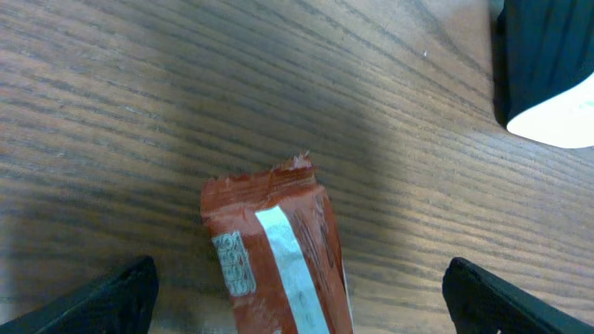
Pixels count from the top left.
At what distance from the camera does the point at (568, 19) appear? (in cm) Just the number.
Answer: 15
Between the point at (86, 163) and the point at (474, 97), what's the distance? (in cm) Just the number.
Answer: 20
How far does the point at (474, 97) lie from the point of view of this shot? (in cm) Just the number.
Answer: 18
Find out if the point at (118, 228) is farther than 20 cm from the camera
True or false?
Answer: false
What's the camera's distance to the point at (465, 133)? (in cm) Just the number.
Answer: 17
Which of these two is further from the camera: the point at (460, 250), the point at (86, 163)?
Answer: point at (460, 250)
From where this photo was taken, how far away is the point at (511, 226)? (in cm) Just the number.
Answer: 18
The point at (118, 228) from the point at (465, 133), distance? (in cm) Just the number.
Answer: 18
